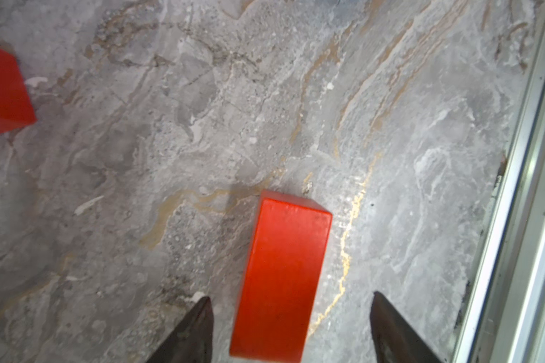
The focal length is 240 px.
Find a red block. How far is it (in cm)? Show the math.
Location: (294, 224)
Edges: (245, 272), (317, 286)
Span in pixels = √((317 − 245)² + (286 − 272)²) = 73 px
Actual span ≈ 2.8 cm
Distance from the camera = focal length × actual span ÷ span in pixels = 240 × 2.8 ÷ 73 = 9.2 cm
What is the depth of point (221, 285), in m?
0.116
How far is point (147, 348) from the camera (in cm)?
11.2
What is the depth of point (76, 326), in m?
0.107
